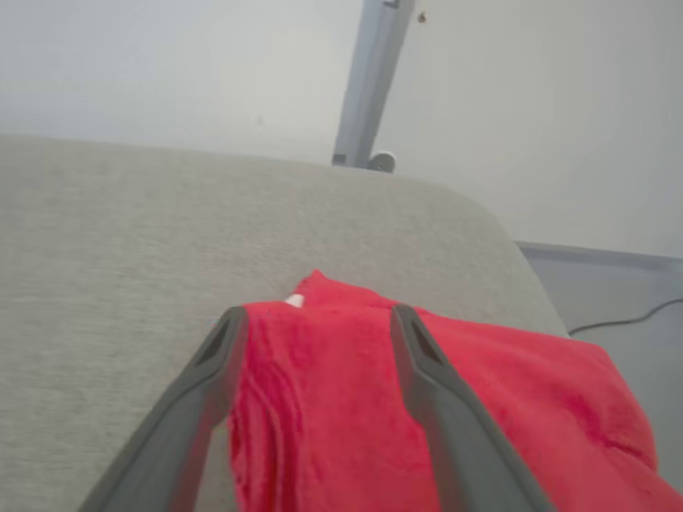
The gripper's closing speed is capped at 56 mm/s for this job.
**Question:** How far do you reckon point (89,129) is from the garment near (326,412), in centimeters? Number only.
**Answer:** 49.1

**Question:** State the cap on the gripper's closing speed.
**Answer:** 56 mm/s

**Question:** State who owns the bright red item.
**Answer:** The photo can't show who owns it.

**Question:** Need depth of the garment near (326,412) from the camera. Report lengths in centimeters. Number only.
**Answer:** 16.3

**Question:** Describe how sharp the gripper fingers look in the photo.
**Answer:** blurry, out of focus

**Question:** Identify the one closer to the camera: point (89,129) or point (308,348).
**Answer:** point (308,348)

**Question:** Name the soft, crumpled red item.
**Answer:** a piece of fabric

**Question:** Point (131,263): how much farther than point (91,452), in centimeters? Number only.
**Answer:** 7.6

